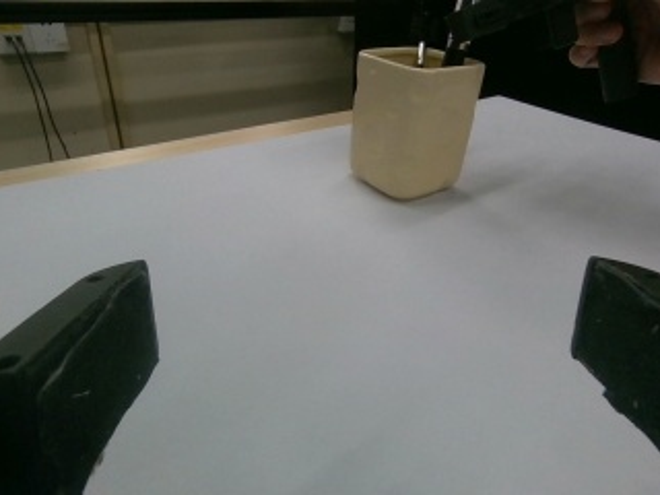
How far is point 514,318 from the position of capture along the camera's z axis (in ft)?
0.870

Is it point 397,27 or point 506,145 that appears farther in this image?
point 397,27

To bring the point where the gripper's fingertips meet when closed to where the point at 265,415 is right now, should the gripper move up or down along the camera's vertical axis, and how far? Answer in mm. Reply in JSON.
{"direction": "down", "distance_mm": 68}

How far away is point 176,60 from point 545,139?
128.2 cm

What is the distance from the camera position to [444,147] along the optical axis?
0.366 m

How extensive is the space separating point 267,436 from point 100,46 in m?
1.439

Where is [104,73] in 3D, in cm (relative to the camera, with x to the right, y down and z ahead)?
(-68.1, -52.5, 132.5)

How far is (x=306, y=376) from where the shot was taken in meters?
0.220

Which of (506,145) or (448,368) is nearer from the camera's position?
(448,368)

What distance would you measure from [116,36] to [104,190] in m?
1.193

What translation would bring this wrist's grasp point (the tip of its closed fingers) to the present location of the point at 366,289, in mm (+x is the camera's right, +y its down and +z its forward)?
(15, 19, 166)

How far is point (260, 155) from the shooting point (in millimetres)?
449

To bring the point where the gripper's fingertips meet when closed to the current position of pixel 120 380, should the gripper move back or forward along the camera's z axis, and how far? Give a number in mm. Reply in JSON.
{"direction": "back", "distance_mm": 38}

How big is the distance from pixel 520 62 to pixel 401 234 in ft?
3.144

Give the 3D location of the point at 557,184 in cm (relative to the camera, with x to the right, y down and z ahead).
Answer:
(21.9, -6.1, 43.5)

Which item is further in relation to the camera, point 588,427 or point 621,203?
point 621,203

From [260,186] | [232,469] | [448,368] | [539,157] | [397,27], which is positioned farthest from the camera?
[397,27]

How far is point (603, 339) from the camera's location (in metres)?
0.084

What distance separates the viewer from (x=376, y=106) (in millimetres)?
355

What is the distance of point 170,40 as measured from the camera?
1.412 meters

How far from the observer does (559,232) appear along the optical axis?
1.172ft

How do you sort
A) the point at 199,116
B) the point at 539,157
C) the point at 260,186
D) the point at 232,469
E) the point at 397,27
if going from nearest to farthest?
the point at 232,469
the point at 260,186
the point at 539,157
the point at 397,27
the point at 199,116

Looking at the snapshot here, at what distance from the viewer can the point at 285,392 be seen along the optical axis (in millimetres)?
210

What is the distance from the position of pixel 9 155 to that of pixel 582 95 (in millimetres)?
1496

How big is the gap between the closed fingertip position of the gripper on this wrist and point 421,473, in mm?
112

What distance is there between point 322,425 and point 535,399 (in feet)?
0.342

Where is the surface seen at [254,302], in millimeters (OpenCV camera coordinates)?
(-45, 32, 263)
